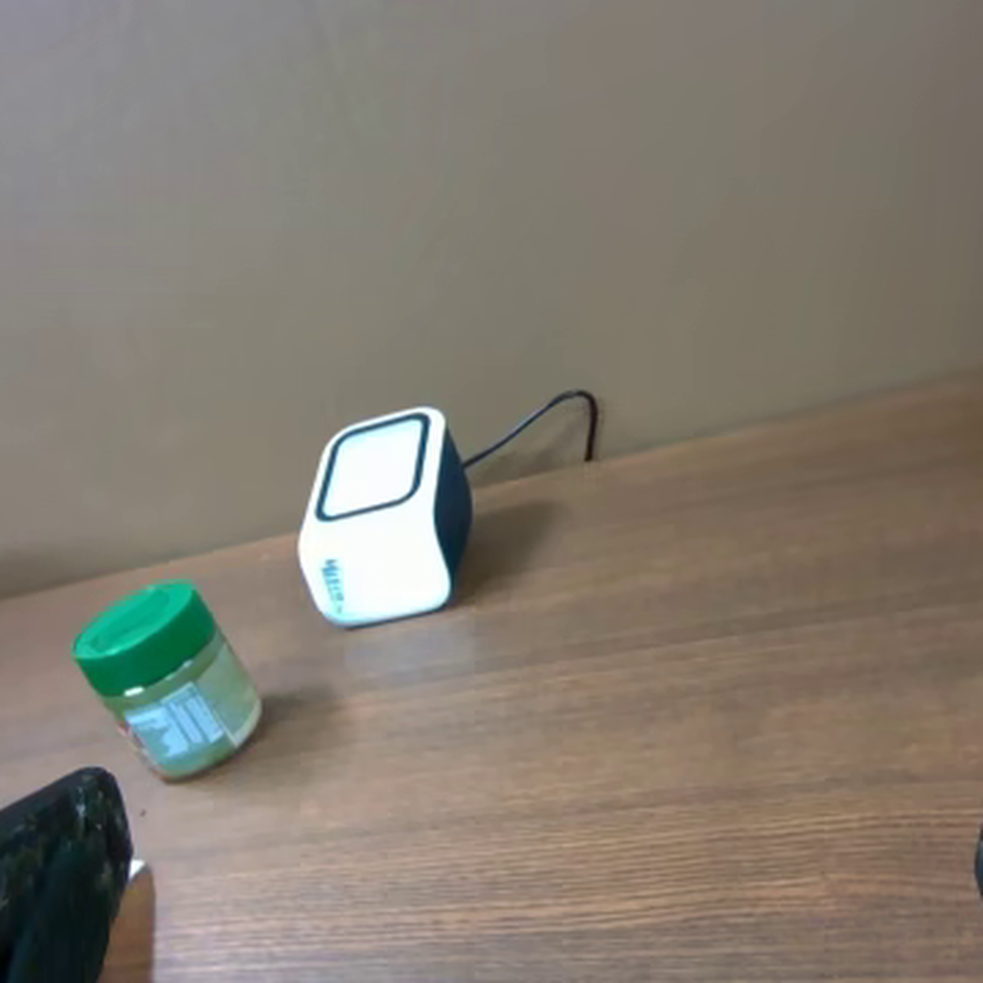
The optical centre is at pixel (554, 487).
**Question:** How is the white barcode scanner positioned relative to the gripper's fingertips? Answer with x, y, z in centimeters, where the camera axes are x right, y down, z forward.
**Answer:** [-9.7, -2.6, 42.9]

**Question:** The green-lidded jar's position minus the fingertip position, in camera axes x right, y down, z forward, units of centimeters: what is it?
**Answer:** [-19.1, 5.1, 33.3]

